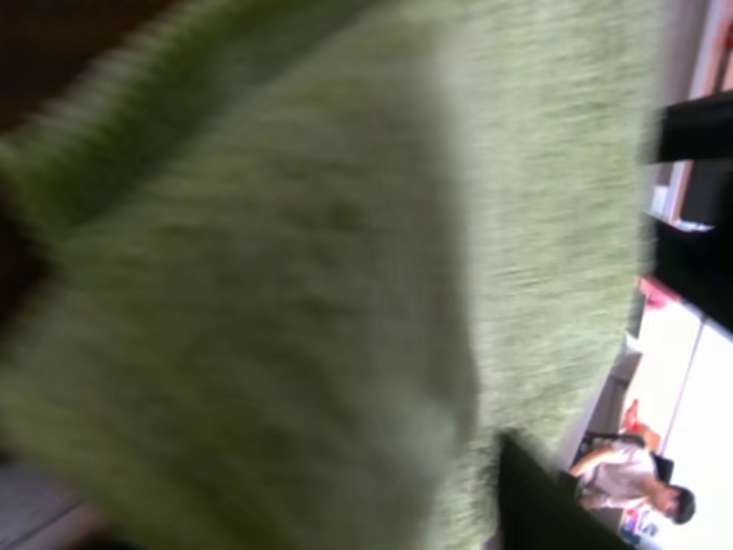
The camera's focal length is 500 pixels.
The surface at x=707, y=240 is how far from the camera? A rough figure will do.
Estimated at 13 cm.
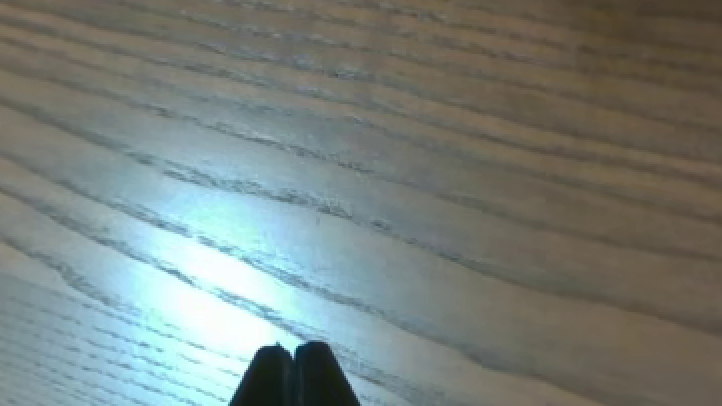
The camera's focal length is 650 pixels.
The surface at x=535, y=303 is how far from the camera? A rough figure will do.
Estimated at 18 cm.
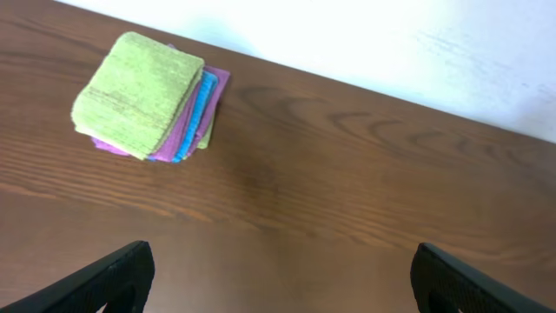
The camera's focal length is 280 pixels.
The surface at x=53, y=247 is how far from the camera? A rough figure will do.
Estimated at 38 cm.
